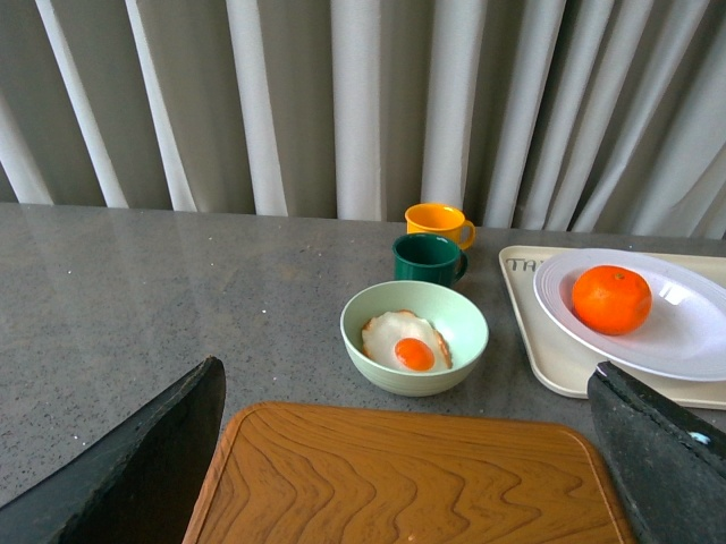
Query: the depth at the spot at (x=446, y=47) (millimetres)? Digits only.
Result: 552
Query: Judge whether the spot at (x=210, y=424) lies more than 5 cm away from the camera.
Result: Yes.
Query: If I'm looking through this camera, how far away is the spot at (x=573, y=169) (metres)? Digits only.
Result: 0.625
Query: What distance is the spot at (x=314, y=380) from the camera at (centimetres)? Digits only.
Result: 41.5
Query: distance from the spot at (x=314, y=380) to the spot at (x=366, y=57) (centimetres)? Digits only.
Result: 39.3
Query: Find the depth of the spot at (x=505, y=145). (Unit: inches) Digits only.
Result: 24.6
